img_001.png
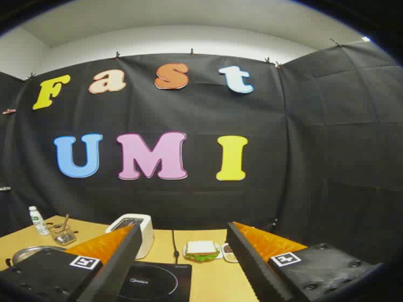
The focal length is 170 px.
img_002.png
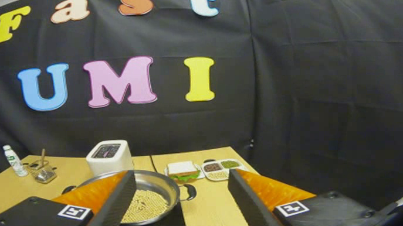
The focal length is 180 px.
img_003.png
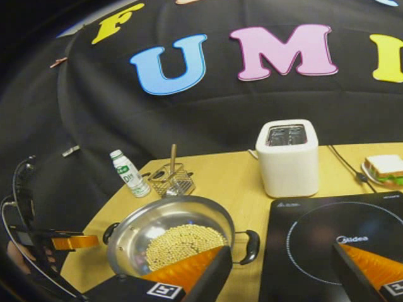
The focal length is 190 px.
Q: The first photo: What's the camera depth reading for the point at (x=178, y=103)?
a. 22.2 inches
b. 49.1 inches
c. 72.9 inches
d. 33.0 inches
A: d. 33.0 inches
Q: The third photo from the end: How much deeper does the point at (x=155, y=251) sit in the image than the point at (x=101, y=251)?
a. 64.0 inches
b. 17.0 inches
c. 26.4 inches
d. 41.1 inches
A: b. 17.0 inches
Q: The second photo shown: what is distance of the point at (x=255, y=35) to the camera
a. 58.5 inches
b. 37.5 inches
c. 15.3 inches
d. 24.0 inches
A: b. 37.5 inches
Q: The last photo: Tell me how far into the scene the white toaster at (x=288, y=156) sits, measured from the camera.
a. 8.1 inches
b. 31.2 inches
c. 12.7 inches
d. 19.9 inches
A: c. 12.7 inches
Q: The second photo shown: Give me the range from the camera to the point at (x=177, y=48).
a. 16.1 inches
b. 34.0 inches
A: b. 34.0 inches
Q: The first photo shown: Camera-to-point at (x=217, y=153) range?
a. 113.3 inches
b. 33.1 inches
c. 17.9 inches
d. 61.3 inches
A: b. 33.1 inches
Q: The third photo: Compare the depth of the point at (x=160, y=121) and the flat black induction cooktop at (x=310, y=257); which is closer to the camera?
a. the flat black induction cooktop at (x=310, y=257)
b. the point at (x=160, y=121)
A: a. the flat black induction cooktop at (x=310, y=257)
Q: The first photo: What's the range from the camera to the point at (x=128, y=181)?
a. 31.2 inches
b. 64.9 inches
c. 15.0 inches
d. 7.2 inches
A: a. 31.2 inches
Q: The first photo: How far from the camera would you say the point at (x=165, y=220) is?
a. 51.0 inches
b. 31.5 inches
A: b. 31.5 inches
